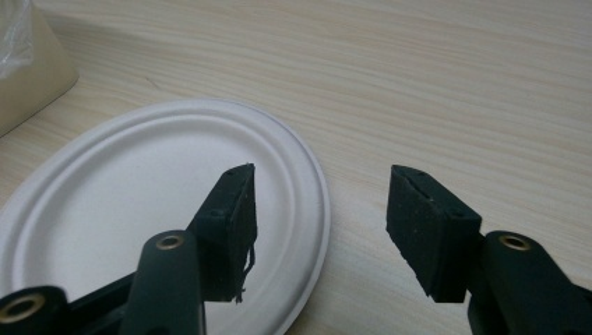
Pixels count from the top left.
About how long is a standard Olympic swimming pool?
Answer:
An Olympic swimming pool is 50 metres long.
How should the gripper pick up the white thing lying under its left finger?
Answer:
Pinch it gently by the rim.
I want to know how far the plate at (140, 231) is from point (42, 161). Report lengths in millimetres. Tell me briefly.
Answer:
I'd say 96 mm.
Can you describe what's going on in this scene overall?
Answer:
A dark two-fingered gripper is held open above a light wood-grain table. A white disposable-looking plate with nothing on it sits partly beneath the left finger. At the top left corner, part of a pale object with some clear plastic is just in view.
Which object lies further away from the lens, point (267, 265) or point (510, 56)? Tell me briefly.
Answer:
I think point (510, 56).
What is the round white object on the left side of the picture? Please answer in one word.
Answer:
Plate
